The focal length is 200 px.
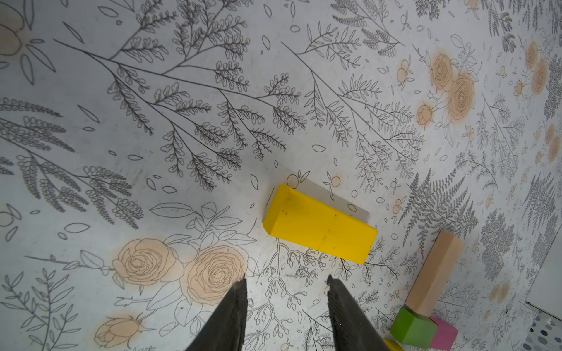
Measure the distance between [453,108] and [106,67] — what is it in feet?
0.873

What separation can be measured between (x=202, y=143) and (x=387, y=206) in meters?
0.161

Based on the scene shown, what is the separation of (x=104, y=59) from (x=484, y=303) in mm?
515

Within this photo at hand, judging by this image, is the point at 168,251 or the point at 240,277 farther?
the point at 240,277

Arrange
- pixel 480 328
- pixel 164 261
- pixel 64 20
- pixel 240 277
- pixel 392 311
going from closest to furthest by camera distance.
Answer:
pixel 64 20 → pixel 164 261 → pixel 240 277 → pixel 392 311 → pixel 480 328

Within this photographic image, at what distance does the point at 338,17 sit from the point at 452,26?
0.402 ft

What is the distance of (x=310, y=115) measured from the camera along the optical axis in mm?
132

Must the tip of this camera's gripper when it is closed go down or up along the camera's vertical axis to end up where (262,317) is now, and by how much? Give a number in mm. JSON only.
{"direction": "down", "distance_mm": 47}

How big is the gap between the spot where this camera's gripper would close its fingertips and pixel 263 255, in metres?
0.044

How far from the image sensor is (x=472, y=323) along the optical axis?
1.012 feet

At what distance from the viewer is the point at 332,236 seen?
0.139 m

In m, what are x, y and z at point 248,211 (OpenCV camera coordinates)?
(-0.022, 0.021, 0.126)

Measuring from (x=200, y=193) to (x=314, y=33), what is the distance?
11.4 centimetres

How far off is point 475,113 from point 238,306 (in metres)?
0.279

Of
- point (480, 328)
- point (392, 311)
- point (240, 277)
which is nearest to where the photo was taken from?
point (240, 277)

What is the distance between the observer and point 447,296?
0.258m

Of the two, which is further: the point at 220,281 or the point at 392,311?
the point at 392,311

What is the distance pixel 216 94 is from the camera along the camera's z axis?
0.350 feet

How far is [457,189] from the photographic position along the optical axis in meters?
0.221

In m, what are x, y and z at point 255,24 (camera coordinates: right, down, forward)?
(-0.016, -0.078, 0.108)

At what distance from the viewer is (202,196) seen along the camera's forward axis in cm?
11.3

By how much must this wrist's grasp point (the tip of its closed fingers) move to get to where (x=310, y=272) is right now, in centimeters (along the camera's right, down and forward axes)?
(2.1, 2.0, 6.1)

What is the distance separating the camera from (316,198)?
14.6 centimetres

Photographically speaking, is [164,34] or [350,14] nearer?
[164,34]

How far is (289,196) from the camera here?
0.393ft

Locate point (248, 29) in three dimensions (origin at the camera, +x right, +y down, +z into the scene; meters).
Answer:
(-0.019, -0.074, 0.107)

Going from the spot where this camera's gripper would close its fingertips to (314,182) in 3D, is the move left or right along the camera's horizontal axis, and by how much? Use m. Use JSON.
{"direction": "right", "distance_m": 0.022}
